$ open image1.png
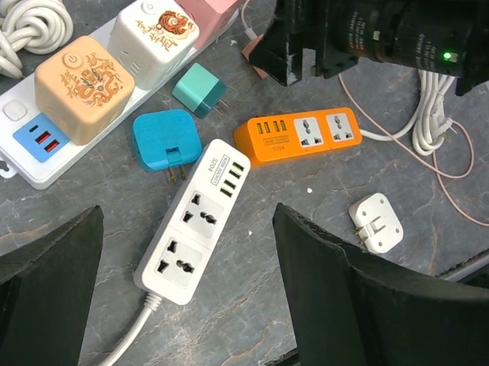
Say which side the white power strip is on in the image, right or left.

left

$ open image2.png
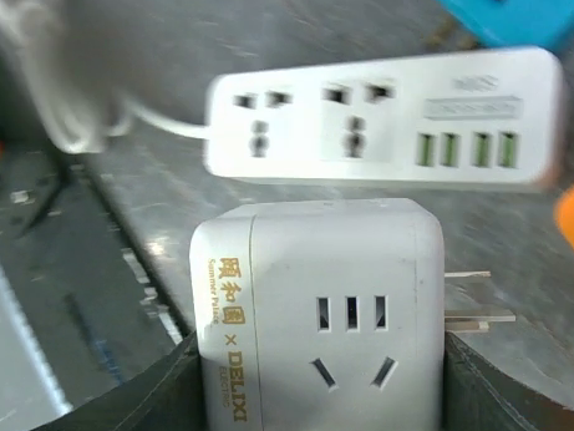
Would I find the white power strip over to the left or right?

right

